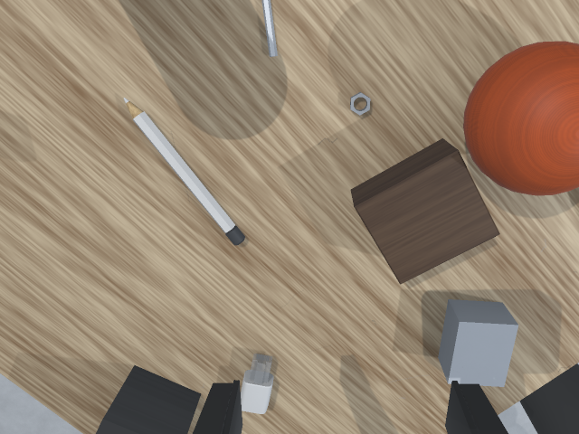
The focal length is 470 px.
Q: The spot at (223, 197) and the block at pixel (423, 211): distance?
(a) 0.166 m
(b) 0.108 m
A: (b) 0.108 m
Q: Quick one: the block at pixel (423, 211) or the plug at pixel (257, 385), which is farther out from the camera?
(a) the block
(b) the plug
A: (b) the plug
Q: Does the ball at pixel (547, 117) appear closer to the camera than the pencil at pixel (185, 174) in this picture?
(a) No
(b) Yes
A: (b) Yes
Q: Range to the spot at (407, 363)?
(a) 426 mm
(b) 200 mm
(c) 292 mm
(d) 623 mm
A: (c) 292 mm
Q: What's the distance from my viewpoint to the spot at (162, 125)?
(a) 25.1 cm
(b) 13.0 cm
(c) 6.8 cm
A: (a) 25.1 cm
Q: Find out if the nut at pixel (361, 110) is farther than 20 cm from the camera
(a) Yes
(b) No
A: (a) Yes
